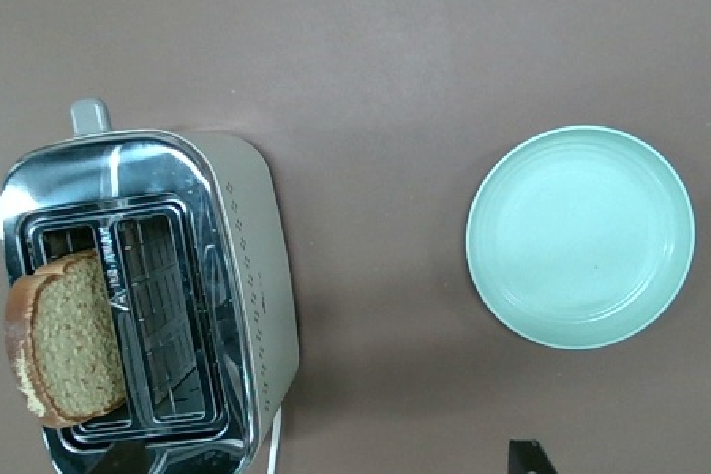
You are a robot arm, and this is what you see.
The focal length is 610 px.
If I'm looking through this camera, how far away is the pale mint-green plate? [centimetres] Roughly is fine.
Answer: approx. 55 cm
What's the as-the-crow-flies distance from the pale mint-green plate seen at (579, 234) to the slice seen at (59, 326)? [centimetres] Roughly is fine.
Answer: approx. 42 cm
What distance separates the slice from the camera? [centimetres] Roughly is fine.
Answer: approx. 38 cm
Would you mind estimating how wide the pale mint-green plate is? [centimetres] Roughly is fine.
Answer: approx. 20 cm
